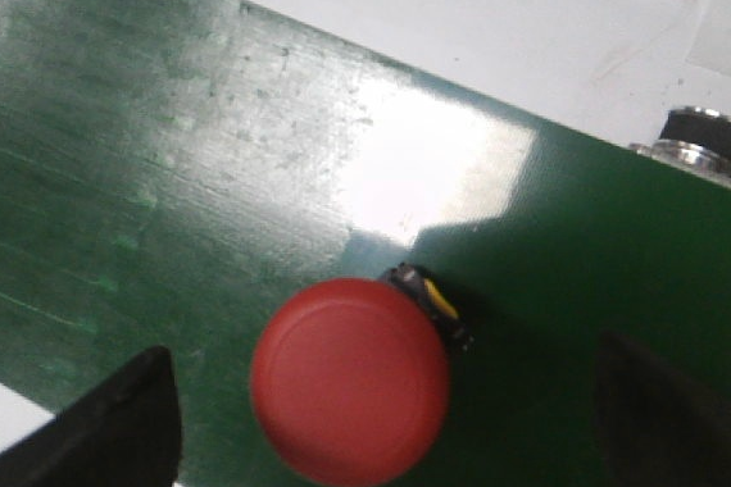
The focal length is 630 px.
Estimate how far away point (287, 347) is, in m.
0.117
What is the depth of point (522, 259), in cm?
18.6
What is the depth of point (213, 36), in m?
0.206
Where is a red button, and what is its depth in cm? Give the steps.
Location: (350, 376)
Edge pixels: (279, 311), (422, 454)
Apparent size = √((422 − 279)² + (454 − 311)²) = 202 px
True size ≈ 3.7 cm
Distance from the camera = focal length × true size ÷ apparent size = 630 × 3.7 ÷ 202 = 11.5 cm
